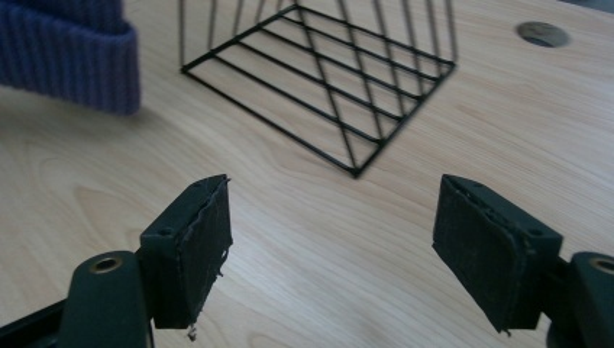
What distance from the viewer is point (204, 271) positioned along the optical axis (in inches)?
3.02

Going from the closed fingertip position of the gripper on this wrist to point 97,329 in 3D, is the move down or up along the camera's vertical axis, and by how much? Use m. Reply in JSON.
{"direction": "down", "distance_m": 0.018}

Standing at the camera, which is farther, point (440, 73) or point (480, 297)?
point (440, 73)

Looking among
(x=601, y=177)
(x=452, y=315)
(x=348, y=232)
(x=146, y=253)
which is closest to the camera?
(x=146, y=253)

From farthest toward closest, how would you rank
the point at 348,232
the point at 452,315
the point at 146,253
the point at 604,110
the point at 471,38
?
the point at 471,38
the point at 604,110
the point at 348,232
the point at 452,315
the point at 146,253

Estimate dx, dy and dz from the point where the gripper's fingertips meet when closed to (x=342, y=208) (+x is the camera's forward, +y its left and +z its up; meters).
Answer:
(0.085, -0.014, -0.015)

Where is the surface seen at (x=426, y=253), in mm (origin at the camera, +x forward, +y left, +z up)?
(179, -68, -45)

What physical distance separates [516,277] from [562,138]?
222 mm

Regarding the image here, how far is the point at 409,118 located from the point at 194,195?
199mm

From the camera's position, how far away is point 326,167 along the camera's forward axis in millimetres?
217

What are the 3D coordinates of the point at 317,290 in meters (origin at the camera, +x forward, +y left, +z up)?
(0.167, -0.006, -0.062)

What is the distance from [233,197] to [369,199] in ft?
0.287

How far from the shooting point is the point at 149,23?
33.9cm

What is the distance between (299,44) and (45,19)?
7.59 inches

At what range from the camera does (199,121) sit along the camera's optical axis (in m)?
0.247

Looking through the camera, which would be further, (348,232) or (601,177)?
(601,177)

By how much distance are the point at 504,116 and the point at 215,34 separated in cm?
27.9

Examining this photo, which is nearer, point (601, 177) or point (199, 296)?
point (199, 296)

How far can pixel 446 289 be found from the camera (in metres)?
0.167

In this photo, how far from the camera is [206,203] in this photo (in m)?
0.080

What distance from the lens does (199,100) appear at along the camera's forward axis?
262mm

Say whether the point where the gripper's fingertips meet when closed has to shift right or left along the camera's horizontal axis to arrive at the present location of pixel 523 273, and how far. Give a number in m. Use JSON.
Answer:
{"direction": "right", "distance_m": 0.037}

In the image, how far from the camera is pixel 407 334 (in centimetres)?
15.4

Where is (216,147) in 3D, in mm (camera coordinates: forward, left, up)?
(230, 66, 19)

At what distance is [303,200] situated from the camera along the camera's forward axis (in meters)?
0.201

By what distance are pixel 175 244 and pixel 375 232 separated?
0.142 meters

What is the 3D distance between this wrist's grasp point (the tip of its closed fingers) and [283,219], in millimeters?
87
